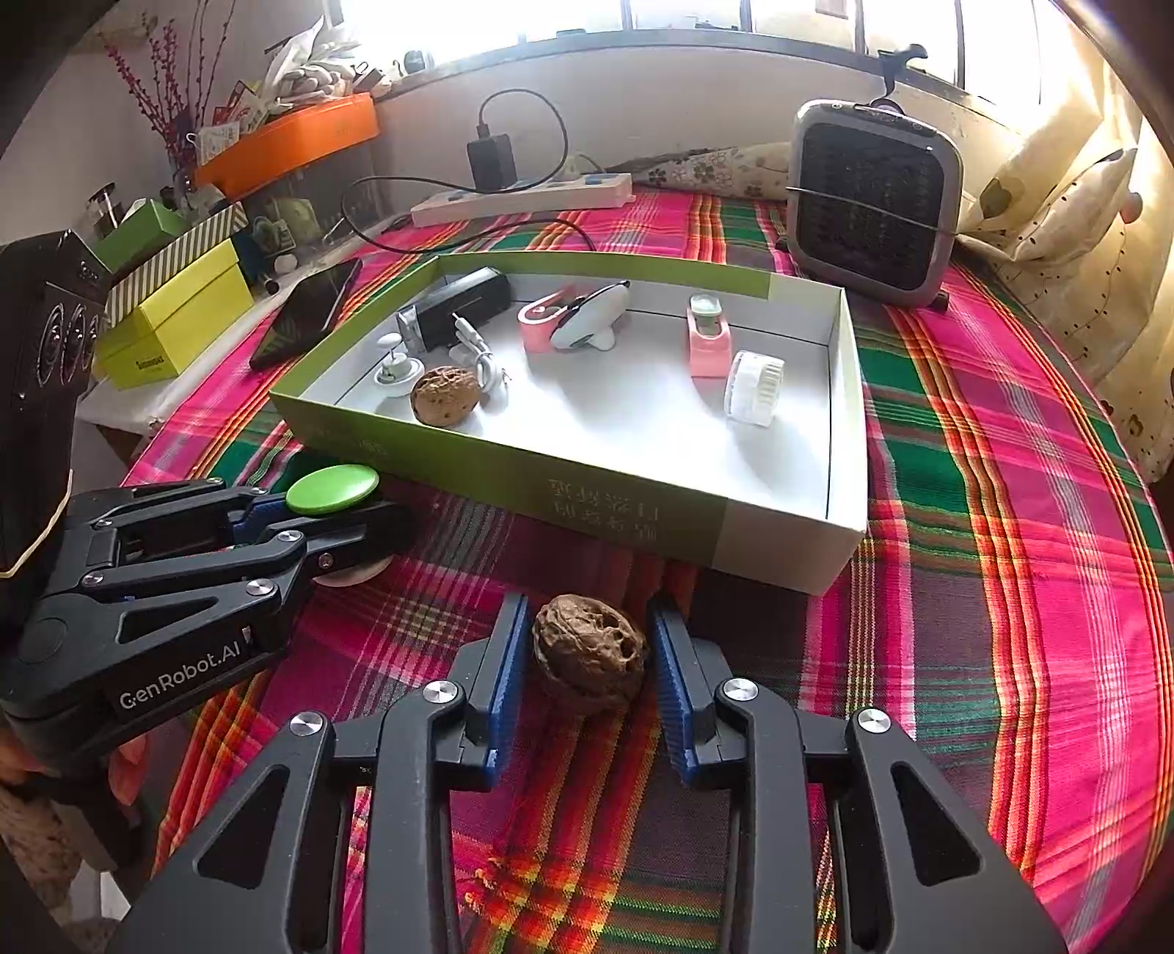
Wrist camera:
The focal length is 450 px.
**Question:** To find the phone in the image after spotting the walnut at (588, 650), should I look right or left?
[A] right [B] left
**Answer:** B

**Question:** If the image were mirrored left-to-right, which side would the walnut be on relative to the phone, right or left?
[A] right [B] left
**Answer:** B

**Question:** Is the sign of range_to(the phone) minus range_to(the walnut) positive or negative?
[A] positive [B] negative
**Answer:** A

